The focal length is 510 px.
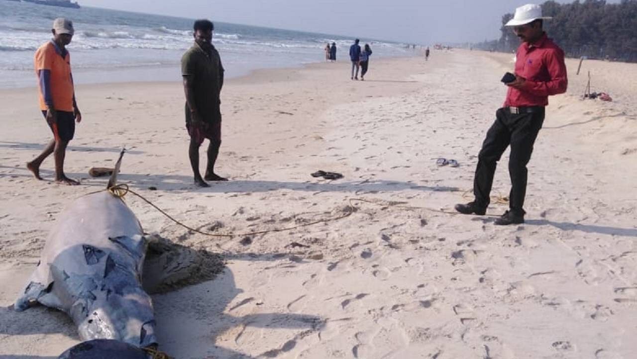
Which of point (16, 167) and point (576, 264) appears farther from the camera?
point (16, 167)

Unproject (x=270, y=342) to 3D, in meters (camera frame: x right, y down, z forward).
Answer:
(-0.29, 0.98, 3.07)

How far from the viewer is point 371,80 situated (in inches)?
956

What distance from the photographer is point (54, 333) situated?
3088mm

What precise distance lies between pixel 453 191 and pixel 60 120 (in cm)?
478

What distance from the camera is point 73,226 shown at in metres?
3.62

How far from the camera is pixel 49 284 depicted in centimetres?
324

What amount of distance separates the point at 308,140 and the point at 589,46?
3029 inches

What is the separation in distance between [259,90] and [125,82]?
4.50 m

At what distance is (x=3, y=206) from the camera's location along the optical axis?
5.35 metres

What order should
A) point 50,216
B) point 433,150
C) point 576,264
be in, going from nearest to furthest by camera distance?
point 576,264
point 50,216
point 433,150

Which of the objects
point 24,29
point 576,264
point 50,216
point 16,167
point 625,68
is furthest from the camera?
point 625,68

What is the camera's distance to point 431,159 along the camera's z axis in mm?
7801

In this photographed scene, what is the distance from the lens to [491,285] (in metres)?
3.81

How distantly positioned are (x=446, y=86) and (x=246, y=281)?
19.4 metres

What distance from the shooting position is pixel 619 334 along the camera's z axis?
3.20 meters

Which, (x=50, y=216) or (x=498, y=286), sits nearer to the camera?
(x=498, y=286)

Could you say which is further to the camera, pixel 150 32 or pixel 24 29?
pixel 150 32

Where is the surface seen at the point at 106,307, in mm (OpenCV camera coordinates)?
(-1195, 719, 2863)

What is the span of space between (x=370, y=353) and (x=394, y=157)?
17.1 feet

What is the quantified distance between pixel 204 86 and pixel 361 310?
3.64 meters

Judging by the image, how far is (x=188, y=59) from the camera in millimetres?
5840

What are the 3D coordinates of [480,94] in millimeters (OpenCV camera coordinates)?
(5771, -3014, 18062)
